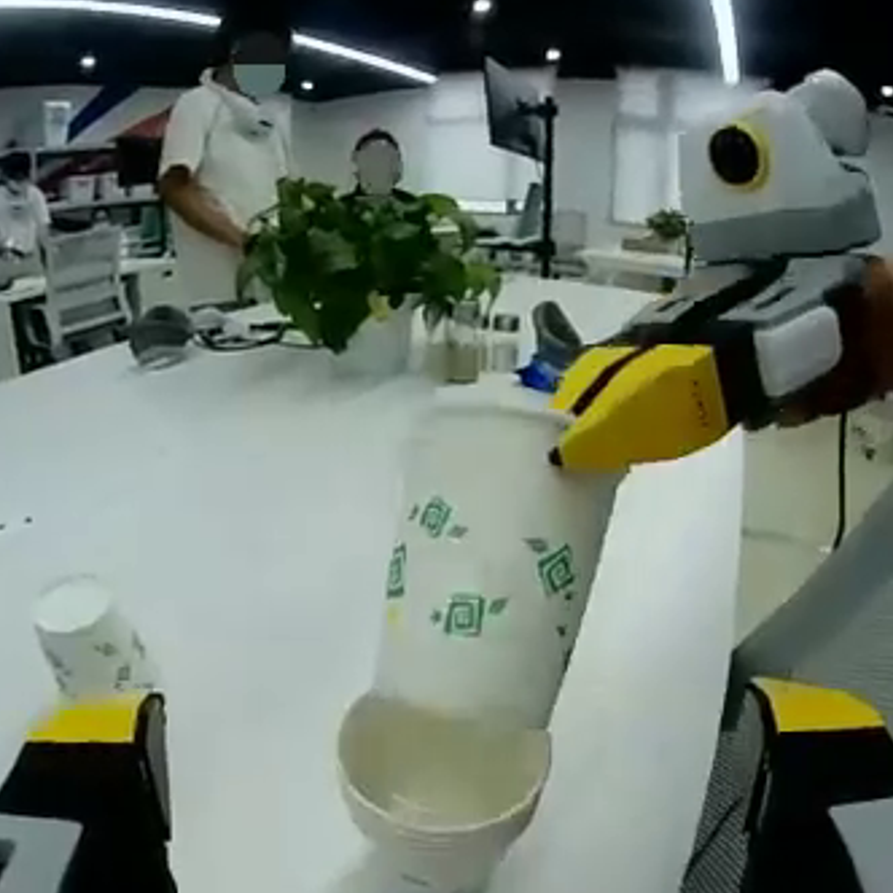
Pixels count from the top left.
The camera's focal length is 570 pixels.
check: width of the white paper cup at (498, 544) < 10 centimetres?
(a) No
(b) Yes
b
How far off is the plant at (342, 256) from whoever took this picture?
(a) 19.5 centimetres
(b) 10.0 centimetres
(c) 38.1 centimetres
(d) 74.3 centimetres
d
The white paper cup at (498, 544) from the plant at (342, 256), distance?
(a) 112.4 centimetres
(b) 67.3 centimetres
b
